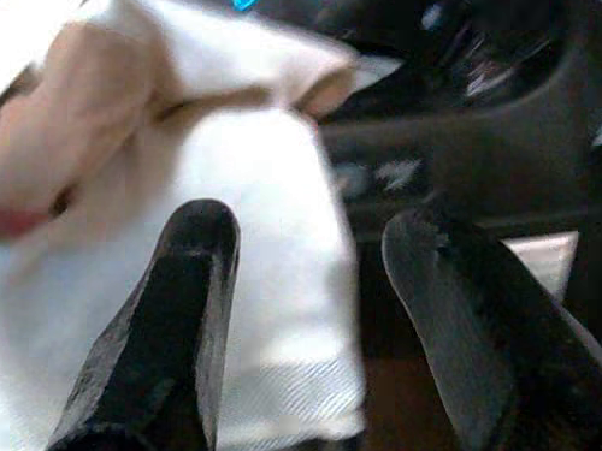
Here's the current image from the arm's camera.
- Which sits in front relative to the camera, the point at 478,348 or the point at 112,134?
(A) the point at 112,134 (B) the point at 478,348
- B
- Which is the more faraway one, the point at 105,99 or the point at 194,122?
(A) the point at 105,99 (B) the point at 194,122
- B
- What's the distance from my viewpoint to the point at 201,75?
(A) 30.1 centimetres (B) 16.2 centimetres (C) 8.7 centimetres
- B
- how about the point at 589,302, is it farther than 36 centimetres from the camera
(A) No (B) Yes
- A
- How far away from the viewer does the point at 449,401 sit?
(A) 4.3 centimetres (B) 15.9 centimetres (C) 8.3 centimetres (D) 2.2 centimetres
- C
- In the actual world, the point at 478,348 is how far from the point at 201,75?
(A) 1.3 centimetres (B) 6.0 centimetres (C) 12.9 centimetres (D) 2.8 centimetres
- C
